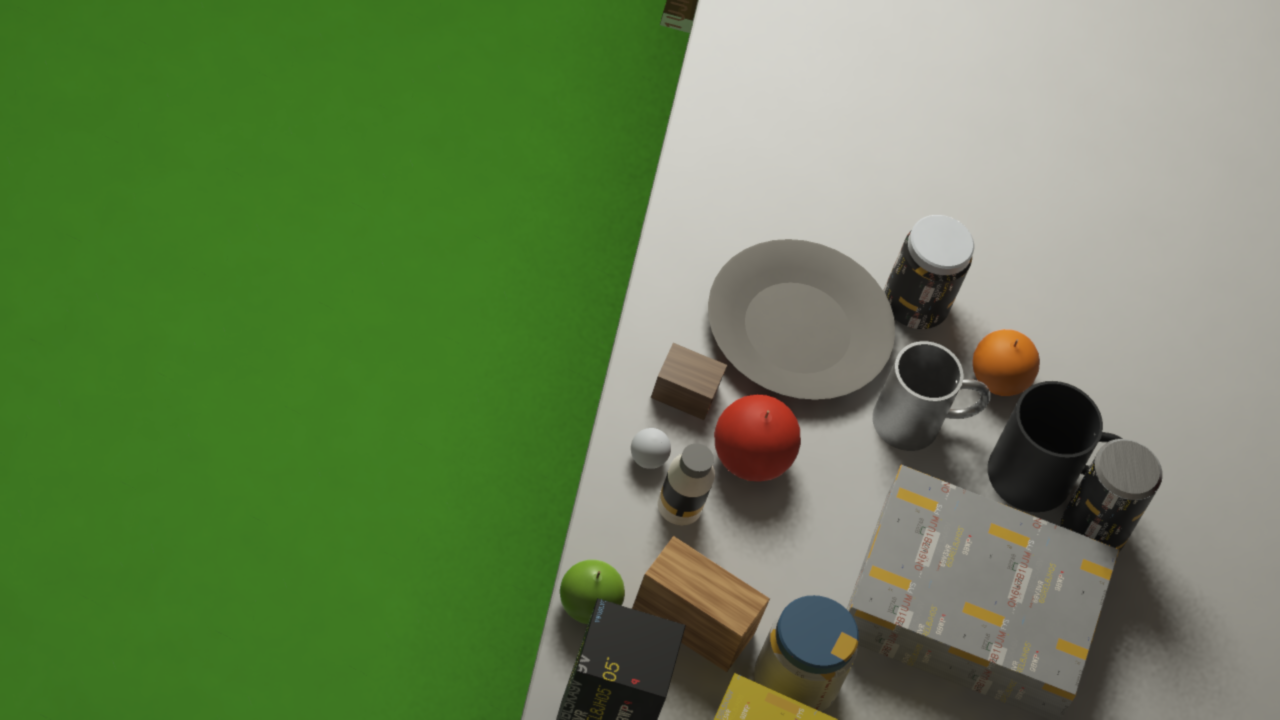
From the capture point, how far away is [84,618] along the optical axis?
13.365 ft

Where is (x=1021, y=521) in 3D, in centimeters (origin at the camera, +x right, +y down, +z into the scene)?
(35.9, 15.2, 318.0)

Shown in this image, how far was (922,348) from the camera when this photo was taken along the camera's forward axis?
3.23 metres

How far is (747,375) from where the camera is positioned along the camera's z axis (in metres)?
3.26

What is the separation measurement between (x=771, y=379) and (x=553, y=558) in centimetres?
102.2

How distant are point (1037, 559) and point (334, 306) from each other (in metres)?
1.47

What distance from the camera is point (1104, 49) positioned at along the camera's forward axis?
11.791ft

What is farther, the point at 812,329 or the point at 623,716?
the point at 812,329

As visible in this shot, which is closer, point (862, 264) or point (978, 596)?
point (978, 596)

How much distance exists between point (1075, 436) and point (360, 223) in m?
1.46

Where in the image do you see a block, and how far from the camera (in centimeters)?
(688,381), 322.0 centimeters

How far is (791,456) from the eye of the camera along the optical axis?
10.434ft

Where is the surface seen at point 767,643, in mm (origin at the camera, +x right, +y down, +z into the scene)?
(115, 256, 3052)

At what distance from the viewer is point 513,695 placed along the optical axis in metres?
4.12

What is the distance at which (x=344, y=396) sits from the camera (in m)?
4.31

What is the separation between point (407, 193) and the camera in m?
4.50

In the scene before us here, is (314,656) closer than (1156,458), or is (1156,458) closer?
(1156,458)

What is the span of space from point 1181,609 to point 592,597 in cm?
58.6
